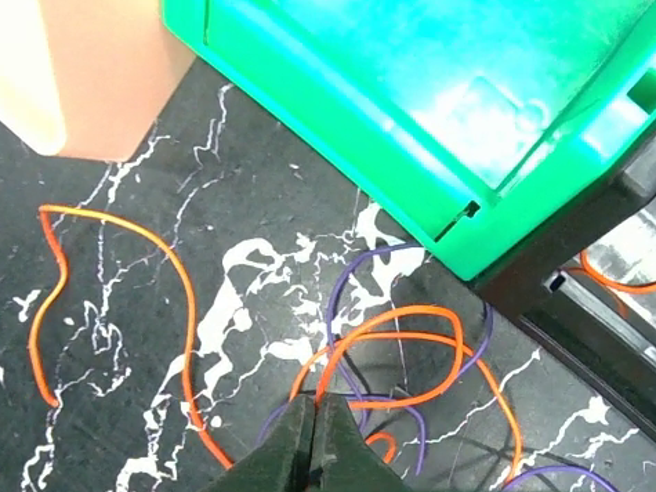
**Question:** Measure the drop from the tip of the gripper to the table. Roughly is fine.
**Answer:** I'd estimate 7 cm.

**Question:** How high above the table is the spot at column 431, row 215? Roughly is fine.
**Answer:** It's 4 cm up.

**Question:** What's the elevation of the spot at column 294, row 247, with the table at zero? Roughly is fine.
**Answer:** Its height is 0 cm.

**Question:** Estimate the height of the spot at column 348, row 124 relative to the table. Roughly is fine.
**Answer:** It's 4 cm up.

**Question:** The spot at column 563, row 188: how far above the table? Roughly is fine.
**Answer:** Its height is 7 cm.

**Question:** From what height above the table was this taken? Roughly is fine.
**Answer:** The camera is at 21 cm.

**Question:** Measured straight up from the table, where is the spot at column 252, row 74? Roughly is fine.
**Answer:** Its height is 4 cm.

